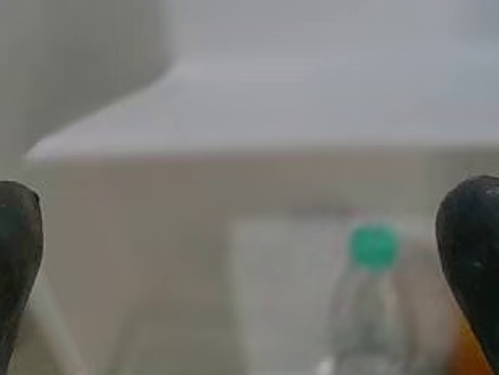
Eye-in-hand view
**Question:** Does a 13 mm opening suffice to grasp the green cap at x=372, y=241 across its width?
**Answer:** no

